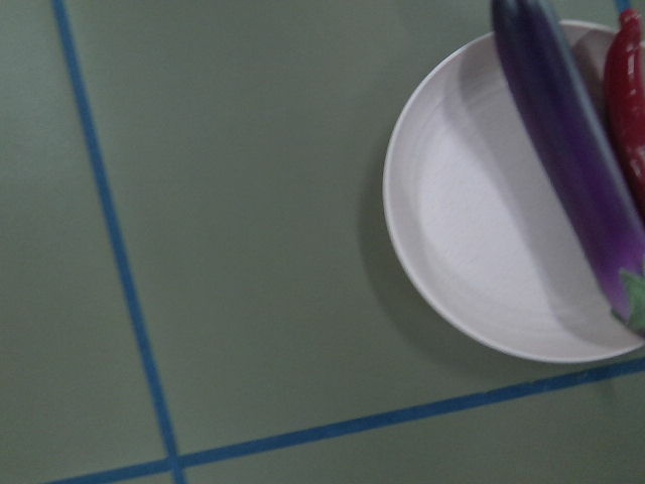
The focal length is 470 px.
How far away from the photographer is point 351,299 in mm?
327

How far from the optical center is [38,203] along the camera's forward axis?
0.343 meters

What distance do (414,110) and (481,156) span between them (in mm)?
57

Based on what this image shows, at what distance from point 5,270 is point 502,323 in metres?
0.356

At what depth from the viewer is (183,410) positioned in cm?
33.3

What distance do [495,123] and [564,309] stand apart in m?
0.137

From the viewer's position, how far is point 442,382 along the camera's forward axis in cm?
32.3

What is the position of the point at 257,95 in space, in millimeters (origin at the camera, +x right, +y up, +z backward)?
(-47, 107, -335)

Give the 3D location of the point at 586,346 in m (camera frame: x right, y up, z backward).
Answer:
(0.175, -0.067, -0.311)

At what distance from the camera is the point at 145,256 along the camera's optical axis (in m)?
0.335

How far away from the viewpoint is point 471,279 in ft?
1.062

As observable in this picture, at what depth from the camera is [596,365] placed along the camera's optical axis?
32.5cm

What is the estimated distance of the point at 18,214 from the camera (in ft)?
1.118

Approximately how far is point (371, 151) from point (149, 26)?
0.627ft

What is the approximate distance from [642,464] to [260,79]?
1.224 ft

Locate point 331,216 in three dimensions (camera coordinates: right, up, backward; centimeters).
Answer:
(0.6, 2.0, -33.0)

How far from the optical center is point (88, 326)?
33.7 centimetres

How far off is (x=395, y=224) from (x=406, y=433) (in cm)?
14.4

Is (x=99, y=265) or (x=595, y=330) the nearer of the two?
(x=595, y=330)
